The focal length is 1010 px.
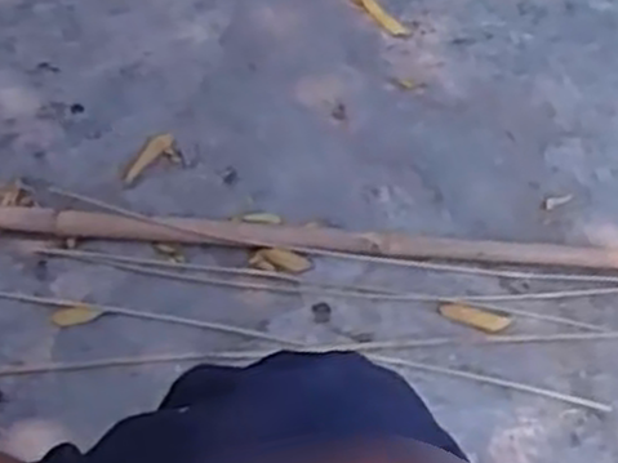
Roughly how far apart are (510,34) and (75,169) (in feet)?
2.15

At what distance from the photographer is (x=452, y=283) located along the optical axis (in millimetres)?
1217

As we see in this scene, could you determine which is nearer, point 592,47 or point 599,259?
point 599,259

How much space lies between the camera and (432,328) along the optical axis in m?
1.18

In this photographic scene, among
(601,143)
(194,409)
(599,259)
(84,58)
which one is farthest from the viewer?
(84,58)

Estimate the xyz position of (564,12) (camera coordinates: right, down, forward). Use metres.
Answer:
(0.386, -0.332, 1.515)

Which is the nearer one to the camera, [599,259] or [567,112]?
[599,259]

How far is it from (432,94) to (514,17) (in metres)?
0.21

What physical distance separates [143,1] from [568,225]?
0.73m

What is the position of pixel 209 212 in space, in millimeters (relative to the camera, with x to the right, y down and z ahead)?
(-125, -24, 1296)

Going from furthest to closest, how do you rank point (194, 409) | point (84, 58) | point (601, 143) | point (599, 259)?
point (84, 58), point (601, 143), point (599, 259), point (194, 409)

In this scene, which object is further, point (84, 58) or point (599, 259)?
point (84, 58)

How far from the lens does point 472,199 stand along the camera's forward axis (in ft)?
4.32

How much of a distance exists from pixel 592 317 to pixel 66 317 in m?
0.63

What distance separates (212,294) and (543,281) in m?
0.40

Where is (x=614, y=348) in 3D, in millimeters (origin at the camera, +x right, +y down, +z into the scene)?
(361, 138, 1171)

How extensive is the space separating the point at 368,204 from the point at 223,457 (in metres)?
0.84

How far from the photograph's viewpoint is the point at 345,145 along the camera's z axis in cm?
136.6

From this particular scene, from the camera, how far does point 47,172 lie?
1365 mm

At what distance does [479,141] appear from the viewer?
4.473ft

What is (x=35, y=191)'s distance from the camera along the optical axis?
51.72 inches

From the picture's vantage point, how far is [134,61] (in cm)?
147.3

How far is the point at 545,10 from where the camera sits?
4.969 feet
